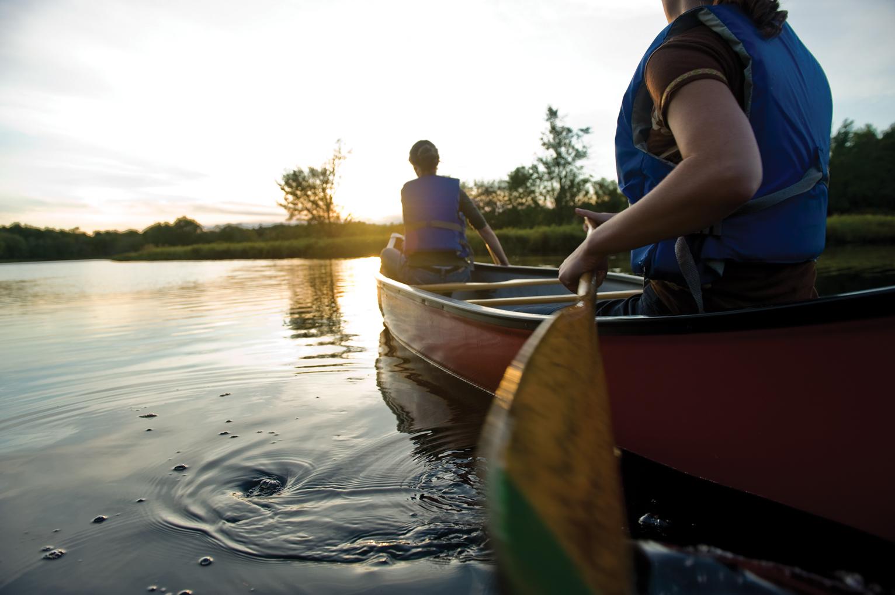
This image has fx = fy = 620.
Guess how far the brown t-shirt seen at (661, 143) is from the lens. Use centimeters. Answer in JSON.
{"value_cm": 130.7}
